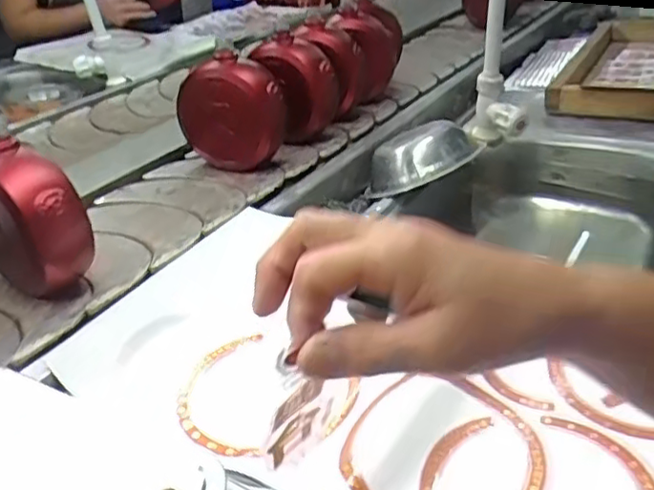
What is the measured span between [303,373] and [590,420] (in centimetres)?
27.5

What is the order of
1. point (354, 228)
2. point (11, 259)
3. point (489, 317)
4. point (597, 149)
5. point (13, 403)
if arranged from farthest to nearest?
point (597, 149) > point (11, 259) > point (13, 403) > point (354, 228) > point (489, 317)

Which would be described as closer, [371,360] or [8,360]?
[371,360]

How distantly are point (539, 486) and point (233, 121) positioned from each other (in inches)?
23.82

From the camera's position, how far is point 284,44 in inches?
36.25

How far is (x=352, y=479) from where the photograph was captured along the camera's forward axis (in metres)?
0.405

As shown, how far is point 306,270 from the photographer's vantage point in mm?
269

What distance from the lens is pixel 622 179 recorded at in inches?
36.02

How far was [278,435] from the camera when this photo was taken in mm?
301

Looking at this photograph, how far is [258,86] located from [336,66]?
27.2 cm

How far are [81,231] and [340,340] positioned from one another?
398mm

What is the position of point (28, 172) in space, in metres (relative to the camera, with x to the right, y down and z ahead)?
(-0.259, -0.063, 0.586)

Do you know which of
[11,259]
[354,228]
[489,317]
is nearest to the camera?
[489,317]

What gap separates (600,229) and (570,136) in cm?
21.8

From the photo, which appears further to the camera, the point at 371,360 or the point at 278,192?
the point at 278,192

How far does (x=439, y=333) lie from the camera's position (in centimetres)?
25.8

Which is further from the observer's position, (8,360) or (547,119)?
(547,119)

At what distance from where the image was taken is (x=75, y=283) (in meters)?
0.663

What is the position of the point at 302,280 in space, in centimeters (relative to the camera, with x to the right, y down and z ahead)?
(-1.0, 1.4, 26.9)

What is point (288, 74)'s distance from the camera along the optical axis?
35.57 inches

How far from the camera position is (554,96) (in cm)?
104.5

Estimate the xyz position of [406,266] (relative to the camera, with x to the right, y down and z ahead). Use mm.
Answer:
(32, 9, 264)

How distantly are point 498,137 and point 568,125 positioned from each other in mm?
134
